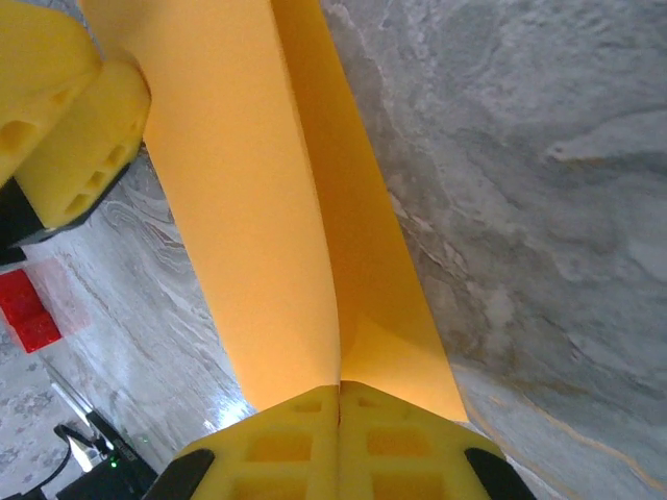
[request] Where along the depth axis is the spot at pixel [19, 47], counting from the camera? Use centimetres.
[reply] ~9.3 centimetres.
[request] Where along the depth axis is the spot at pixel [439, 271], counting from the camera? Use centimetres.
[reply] ~9.1 centimetres.
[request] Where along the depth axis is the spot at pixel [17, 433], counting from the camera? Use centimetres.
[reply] ~59.5 centimetres.
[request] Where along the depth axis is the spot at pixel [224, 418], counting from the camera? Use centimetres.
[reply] ~21.0 centimetres.
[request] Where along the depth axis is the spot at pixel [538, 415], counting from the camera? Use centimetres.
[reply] ~8.9 centimetres.
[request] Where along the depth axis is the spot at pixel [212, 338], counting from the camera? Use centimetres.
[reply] ~18.3 centimetres.
